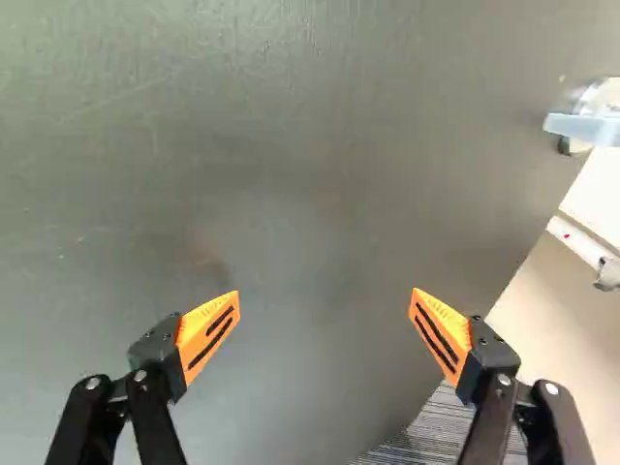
Q: Find the real distance, not the image one, between the spot at x=477, y=358 and the spot at x=173, y=358. I need it in centimeters.
A: 14.7
Q: The spot at x=173, y=358 — depth (centimeters)?
A: 11.2
Q: ok so the spot at x=477, y=358 and the spot at x=65, y=420, which one is further away from the camera in this shot
A: spot at x=477, y=358
Q: Tell me if the spot at x=152, y=414 is nearer to the camera than 20cm. Yes or no?
A: Yes.
Q: How far does the spot at x=486, y=408 lie from the point of view of this shot (centimeters)?
A: 9.2
Q: depth from camera for the spot at x=143, y=361
I need it in centimeters.
A: 10.3
Q: Please tell me the depth of the spot at x=500, y=399 as seen from the camera. I need it in centimeters.
A: 9.4
Q: What's the spatial distance between the spot at x=486, y=408 and the spot at x=500, y=399 (centimeters)?
A: 0.8
